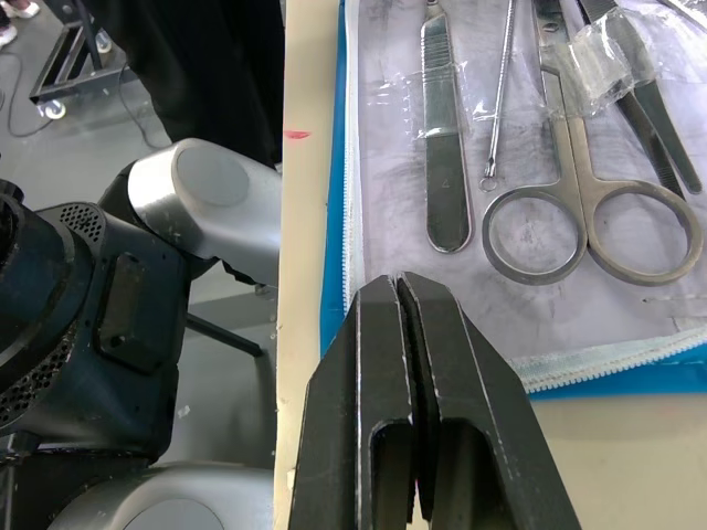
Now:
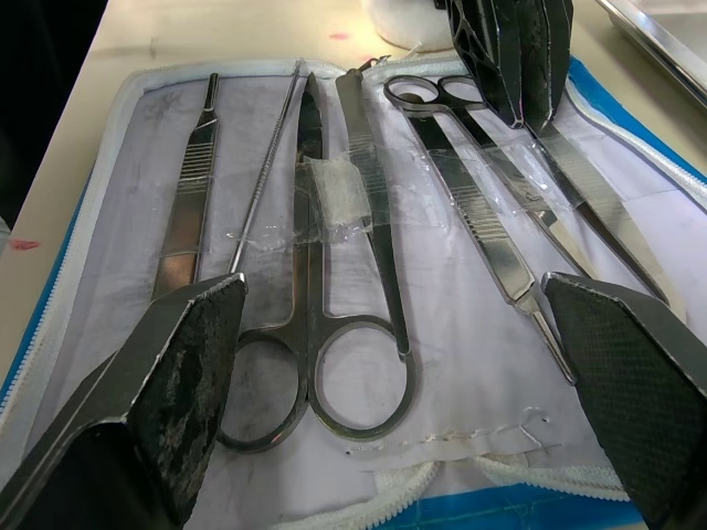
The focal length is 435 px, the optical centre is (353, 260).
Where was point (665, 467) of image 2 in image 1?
on the gripper
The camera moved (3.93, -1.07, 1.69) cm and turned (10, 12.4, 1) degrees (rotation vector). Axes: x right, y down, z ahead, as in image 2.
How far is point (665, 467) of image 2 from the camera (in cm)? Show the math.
Same point in image 1: it moves with the camera, so can't triangulate
Depth by eye ≈ 6.2 cm
